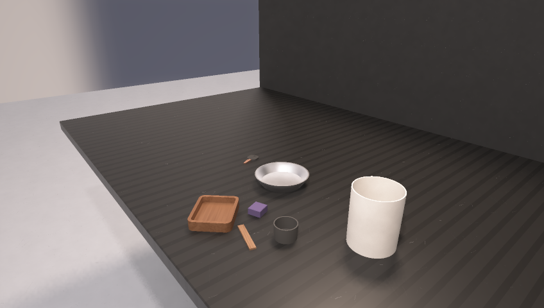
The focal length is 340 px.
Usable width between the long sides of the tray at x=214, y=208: 6.2 centimeters
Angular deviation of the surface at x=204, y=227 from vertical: 0 degrees
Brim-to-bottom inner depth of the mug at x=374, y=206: 8.7 centimeters
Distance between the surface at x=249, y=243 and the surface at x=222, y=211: 10.0 centimeters
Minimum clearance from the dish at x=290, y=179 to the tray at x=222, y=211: 6.4 centimeters
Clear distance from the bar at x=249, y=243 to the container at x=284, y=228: 3.4 centimeters
